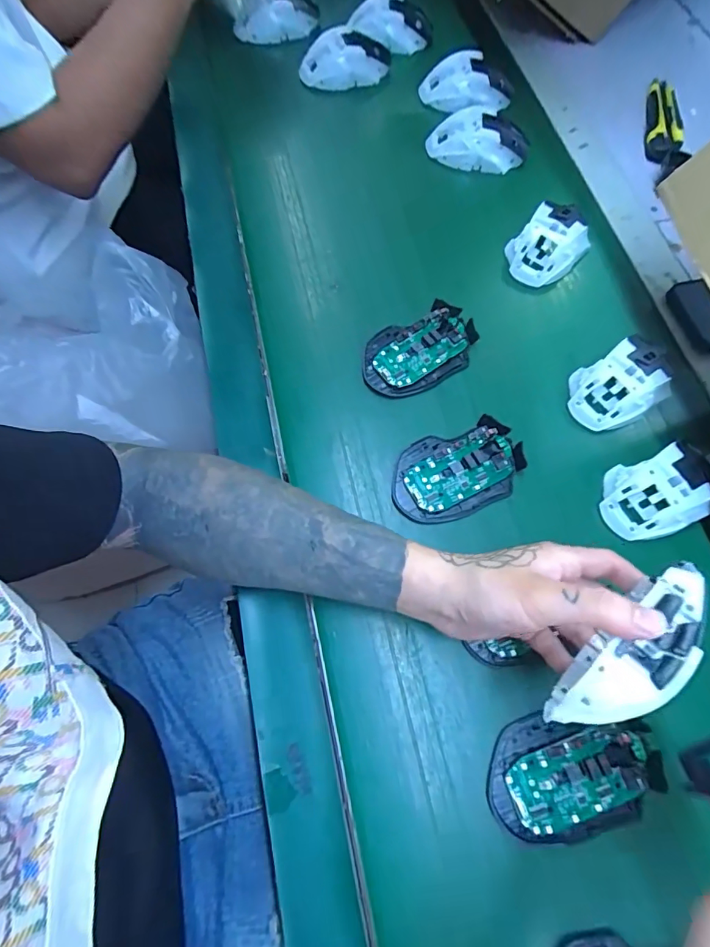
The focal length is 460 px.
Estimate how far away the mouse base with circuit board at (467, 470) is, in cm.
38.9
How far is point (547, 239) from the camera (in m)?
0.46
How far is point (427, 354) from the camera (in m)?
0.42
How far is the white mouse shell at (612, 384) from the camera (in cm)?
41.7
